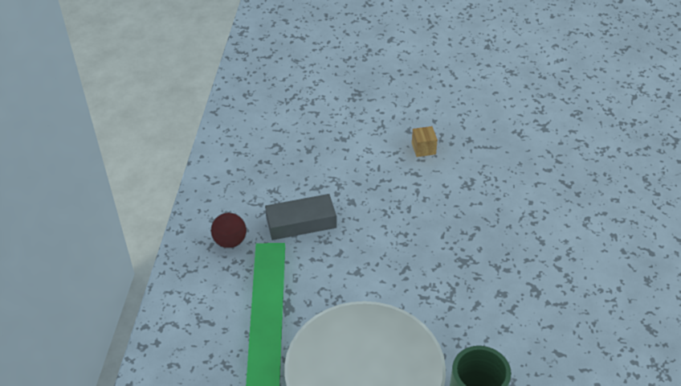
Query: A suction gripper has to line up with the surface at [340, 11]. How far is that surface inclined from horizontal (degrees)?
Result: 0
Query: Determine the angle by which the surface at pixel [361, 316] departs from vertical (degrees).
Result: 34
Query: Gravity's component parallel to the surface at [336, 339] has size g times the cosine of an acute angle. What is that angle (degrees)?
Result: 54
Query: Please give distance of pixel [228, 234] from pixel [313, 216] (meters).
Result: 0.10
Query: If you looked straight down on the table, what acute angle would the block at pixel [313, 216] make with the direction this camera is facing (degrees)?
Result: 77
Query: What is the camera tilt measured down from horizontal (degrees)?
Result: 47
